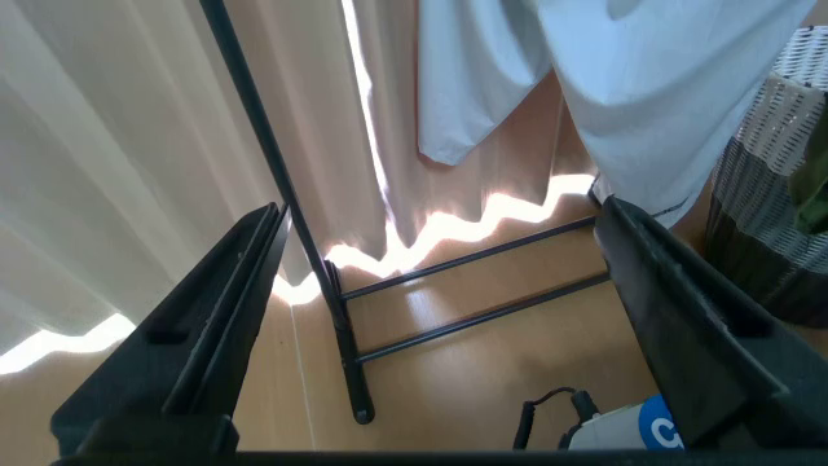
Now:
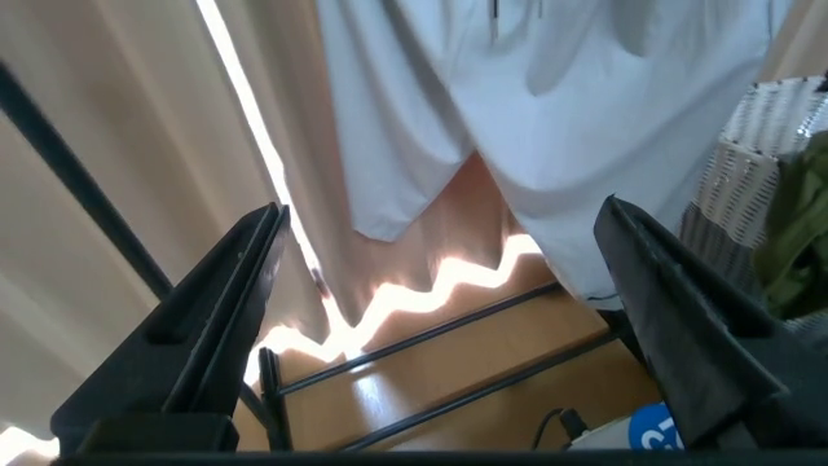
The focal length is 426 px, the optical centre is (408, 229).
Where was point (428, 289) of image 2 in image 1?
[477, 219]
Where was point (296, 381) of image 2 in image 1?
[357, 289]
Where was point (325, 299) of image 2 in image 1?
[387, 219]
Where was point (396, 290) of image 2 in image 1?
[447, 219]
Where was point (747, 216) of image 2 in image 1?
[788, 147]
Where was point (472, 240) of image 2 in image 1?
[522, 175]
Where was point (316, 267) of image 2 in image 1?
[384, 187]
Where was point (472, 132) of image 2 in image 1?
[553, 52]
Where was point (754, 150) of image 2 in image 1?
[804, 83]
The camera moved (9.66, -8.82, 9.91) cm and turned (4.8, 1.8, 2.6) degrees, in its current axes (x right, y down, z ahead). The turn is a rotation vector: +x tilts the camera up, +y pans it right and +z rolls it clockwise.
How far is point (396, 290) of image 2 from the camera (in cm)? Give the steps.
Same point in image 1: (447, 219)
Lens distortion: small
With the camera's turn undone = (447, 219) rotated by (-4.8, -1.8, -2.6) degrees = (434, 253)
Parallax in x = 434 - 396 = 38 px
Pixels from centre = 434 - 408 = 26 px
Depth = (focal length · move right - pixels from centre · move ahead) / parallax = (426 · 9.66 - 26 · 9.91) / 38 = (4115.16 - 257.66) / 38 = 3857.5 / 38 = 101.5 cm
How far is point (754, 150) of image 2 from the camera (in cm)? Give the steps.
Same point in image 1: (804, 83)
Lens distortion: small
With the camera's turn undone = (804, 83) rotated by (-4.8, -1.8, -2.6) degrees = (764, 109)
Parallax in y = 109 - 150 = -41 px
Pixels from centre = 109 - 229 = -120 px
Depth = (focal length · move down - pixels from centre · move ahead) / parallax = (426 · (-8.82) - (-120) · 9.91) / (-41) = (-3757.32 - (-1189.2)) / (-41) = -2568.12 / (-41) = 62.6 cm
